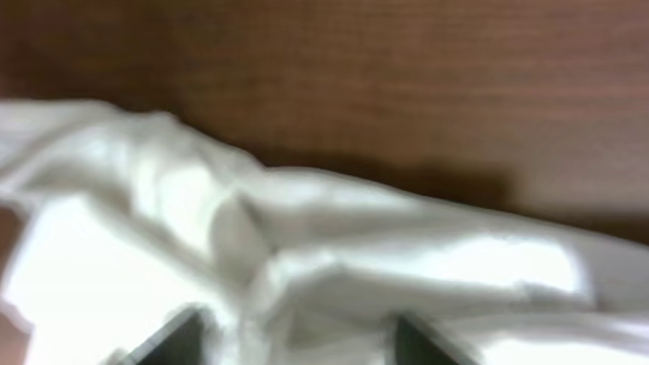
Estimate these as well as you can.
the depth at the spot at pixel (599, 31)? about 13.7 centimeters
How far away from the viewer does the spot at pixel (292, 214) sit? about 15.8 centimeters
Estimate the true distance between the spot at pixel (120, 75) and the spot at pixel (599, 31). about 19.1 centimeters
dist the spot at pixel (297, 216) to the spot at pixel (78, 168)? about 10.7 centimeters
What depth does the camera see the spot at pixel (297, 216) at? about 15.8 centimeters
I'd like to know which is nearer the camera: the spot at pixel (120, 75) or the spot at pixel (639, 281). the spot at pixel (639, 281)
I want the one farther from the camera, the spot at pixel (458, 238) or the spot at pixel (78, 168). the spot at pixel (78, 168)
Please compute the straight-line distance between the spot at pixel (639, 281) and the spot at pixel (458, 238). about 6.3 centimeters
